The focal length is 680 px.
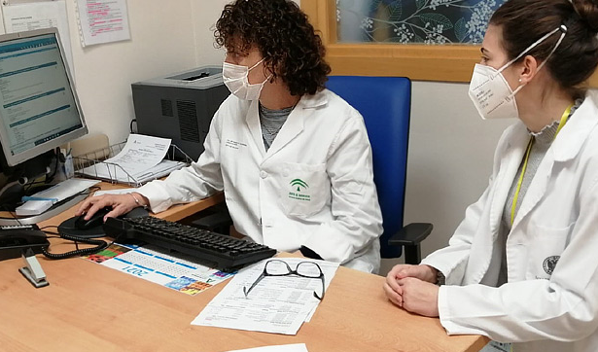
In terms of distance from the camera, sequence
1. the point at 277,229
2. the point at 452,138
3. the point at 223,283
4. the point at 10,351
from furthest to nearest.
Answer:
the point at 452,138
the point at 277,229
the point at 223,283
the point at 10,351

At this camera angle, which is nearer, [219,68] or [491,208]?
[491,208]

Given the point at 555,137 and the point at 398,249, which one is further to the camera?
the point at 398,249

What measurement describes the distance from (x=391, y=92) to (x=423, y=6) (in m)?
0.49

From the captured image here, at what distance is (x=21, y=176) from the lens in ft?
6.77

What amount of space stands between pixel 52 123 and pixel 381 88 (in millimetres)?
1027

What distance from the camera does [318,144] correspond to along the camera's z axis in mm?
1966

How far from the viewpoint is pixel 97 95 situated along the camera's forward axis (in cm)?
255

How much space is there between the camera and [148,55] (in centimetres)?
275

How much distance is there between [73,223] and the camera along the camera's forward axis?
1.85 m

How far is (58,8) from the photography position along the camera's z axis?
2.38m

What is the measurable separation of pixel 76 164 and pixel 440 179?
51.7 inches

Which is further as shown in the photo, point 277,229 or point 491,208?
point 277,229

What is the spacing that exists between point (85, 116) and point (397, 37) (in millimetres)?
1186

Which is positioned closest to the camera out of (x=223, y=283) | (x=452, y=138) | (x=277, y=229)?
(x=223, y=283)

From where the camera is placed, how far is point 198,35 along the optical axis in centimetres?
294

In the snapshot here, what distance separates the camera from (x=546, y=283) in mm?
1333

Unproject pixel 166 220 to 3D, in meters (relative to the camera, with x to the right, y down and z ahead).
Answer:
(-0.37, 0.13, 1.92)

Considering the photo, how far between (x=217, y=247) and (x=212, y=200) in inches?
25.3

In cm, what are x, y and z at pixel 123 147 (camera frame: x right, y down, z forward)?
(-69, -11, 263)

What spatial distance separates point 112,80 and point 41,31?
54 cm

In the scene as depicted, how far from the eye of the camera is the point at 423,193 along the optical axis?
8.22 feet

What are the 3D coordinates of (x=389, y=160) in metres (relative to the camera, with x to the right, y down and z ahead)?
(0.27, -0.04, 2.04)
